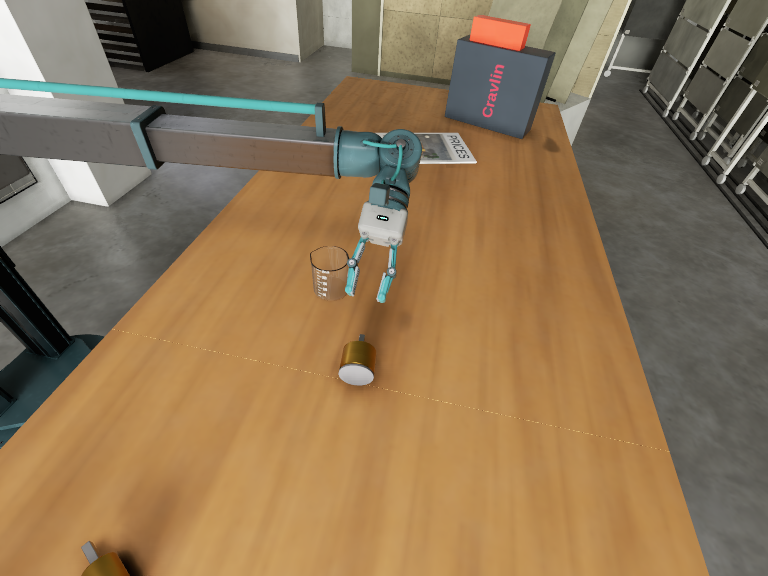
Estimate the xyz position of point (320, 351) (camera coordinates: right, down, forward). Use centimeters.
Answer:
(-10.8, 10.8, 66.0)

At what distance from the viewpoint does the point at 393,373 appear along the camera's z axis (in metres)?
0.64

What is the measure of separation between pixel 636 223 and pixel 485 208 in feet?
7.37

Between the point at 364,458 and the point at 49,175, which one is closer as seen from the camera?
the point at 364,458

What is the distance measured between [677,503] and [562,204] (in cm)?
74.5

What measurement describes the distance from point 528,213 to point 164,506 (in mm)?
956

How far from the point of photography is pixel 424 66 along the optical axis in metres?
4.47

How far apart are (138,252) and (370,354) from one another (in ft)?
6.79

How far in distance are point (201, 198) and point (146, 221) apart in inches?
14.48

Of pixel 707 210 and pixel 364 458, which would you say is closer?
pixel 364 458

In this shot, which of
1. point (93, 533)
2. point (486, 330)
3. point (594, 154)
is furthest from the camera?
point (594, 154)

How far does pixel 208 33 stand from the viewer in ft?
15.77

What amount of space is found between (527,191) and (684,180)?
301.6 cm

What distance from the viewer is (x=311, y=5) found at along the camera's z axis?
481.3 cm

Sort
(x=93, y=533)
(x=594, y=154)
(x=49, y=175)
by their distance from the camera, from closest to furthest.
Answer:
(x=93, y=533) → (x=49, y=175) → (x=594, y=154)

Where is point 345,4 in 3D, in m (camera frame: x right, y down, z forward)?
(-0.502, -3.698, 5.060)

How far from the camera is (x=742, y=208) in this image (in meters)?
2.92

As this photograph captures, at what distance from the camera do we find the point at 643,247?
2488 millimetres

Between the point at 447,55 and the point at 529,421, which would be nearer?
the point at 529,421

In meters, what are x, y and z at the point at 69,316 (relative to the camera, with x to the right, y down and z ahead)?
(-1.467, 0.133, 1.810)

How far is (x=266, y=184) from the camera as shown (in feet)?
3.37

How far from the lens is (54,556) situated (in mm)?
438

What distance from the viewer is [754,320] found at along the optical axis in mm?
2078
